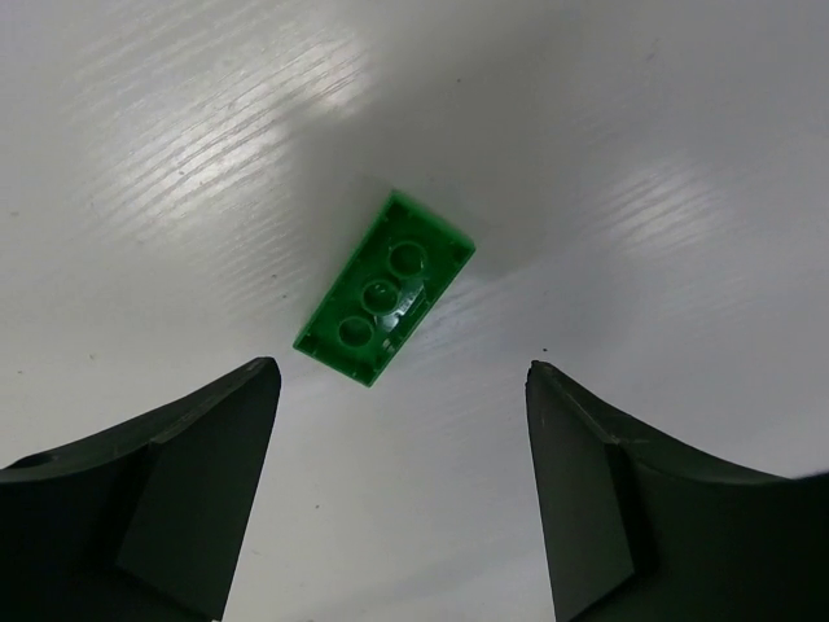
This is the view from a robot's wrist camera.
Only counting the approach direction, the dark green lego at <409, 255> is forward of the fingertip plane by 1.5 in.
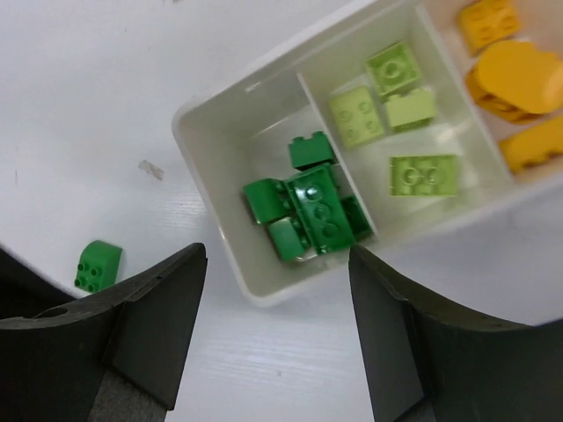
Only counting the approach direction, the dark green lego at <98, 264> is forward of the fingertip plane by 3.5 in.
